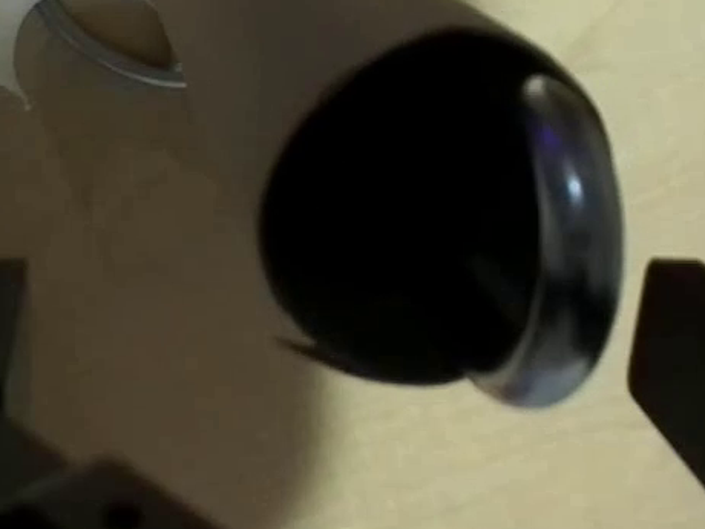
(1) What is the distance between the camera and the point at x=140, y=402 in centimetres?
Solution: 48.4
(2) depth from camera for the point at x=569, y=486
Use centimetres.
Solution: 57.0
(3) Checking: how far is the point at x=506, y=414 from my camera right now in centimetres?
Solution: 54.2
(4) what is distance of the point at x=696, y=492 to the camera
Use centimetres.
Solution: 59.2
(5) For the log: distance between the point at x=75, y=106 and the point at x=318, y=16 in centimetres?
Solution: 28.2
